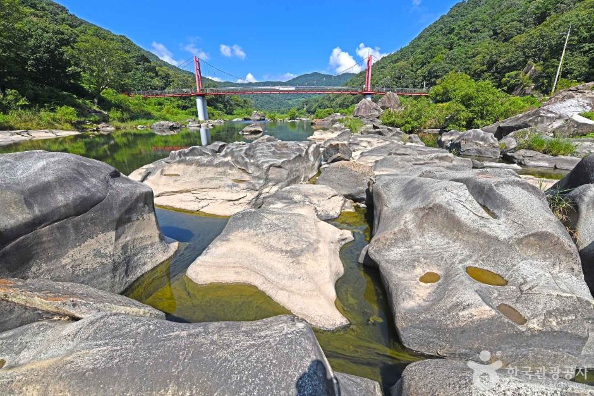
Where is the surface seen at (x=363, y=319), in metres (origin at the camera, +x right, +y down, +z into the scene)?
(1.05, 1.94, 4.35)

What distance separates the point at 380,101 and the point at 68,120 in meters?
49.7

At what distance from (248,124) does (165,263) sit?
57715 mm

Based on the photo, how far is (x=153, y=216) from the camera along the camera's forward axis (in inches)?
224

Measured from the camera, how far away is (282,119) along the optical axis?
77938 mm

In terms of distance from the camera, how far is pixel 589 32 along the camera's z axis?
103 ft

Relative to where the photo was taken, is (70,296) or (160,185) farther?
(160,185)

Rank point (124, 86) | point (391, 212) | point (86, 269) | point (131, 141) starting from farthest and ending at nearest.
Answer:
point (124, 86) → point (131, 141) → point (391, 212) → point (86, 269)

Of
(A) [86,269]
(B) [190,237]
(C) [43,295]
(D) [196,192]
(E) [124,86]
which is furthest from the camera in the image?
(E) [124,86]

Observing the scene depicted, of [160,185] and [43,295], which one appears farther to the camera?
[160,185]

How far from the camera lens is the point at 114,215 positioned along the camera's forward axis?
15.7 ft

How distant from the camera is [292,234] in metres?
5.74

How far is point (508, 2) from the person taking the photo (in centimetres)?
7831

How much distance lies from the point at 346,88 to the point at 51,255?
69409 mm

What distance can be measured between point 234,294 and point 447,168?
21.6 ft

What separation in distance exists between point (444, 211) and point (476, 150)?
15421mm

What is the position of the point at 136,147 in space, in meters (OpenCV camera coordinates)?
(-13.77, -4.35, 23.53)

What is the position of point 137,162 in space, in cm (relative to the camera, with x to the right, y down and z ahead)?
(-994, -224, 1706)

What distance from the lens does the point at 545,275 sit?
3.76m

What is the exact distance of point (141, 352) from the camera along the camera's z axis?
229 centimetres

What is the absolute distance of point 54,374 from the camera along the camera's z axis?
84.1 inches

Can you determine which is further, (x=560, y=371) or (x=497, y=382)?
(x=560, y=371)

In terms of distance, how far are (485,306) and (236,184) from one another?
303 inches
